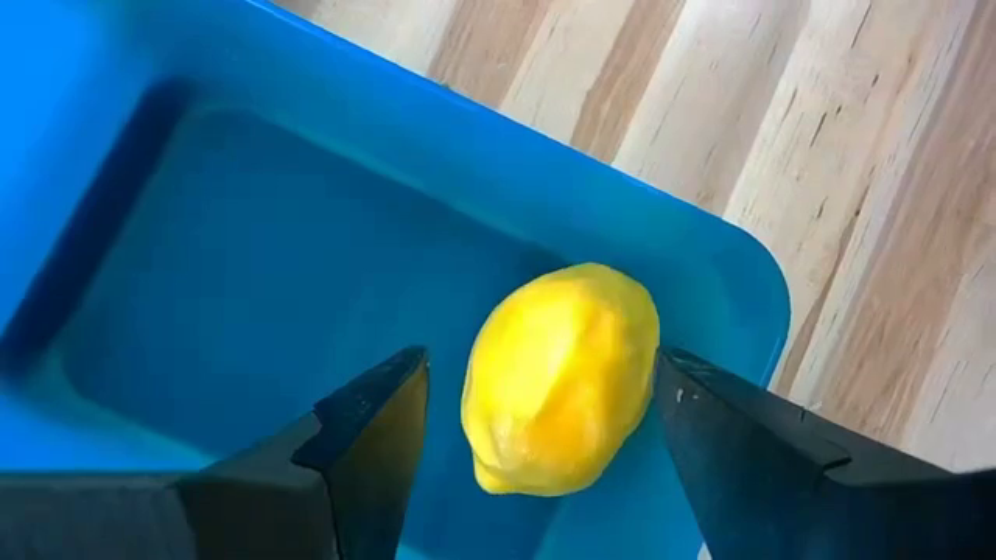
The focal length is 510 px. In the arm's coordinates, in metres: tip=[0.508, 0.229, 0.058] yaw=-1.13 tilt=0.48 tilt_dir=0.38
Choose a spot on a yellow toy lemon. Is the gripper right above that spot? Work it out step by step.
Yellow toy lemon: pixel (562, 378)
Where the gripper would land: (543, 370)
Error right in the image: about 0.005 m
Error up in the image: about -0.002 m
Image right, in the arm's axes = (cos(yaw), sin(yaw)) = (cos(-1.13), sin(-1.13)) = (0.427, -0.904)
Image up, in the arm's axes = (-sin(yaw), cos(yaw)) = (0.904, 0.427)
Move = error right * image right + error up * image up = 0.005 * (0.427, -0.904) + (-0.002) * (0.904, 0.427) = (0.000, -0.005) m
New position = tip + move = (0.508, 0.229) + (0.000, -0.005) = (0.508, 0.224) m
Distance to move = sqrt(0.000^2 + (-0.005)^2) = 0.005 m
Lined up (within 0.02 m)? 0.005 < 0.02, so yes
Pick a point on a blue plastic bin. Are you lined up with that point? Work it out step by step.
Blue plastic bin: pixel (185, 266)
Where the gripper would land: (543, 370)
Error right in the image: about -0.109 m
Error up in the image: about 0.032 m
Image right, in the arm's axes = (cos(yaw), sin(yaw)) = (cos(-1.13), sin(-1.13)) = (0.427, -0.904)
Image up, in the arm's axes = (-sin(yaw), cos(yaw)) = (0.904, 0.427)
Move = error right * image right + error up * image up = -0.109 * (0.427, -0.904) + 0.032 * (0.904, 0.427) = (-0.018, 0.112) m
New position = tip + move = (0.508, 0.229) + (-0.018, 0.112) = (0.490, 0.341) m
Distance to move = sqrt((-0.018)^2 + 0.112^2) = 0.113 m
Lined up (within 0.02 m)? 0.113 >= 0.02, so no
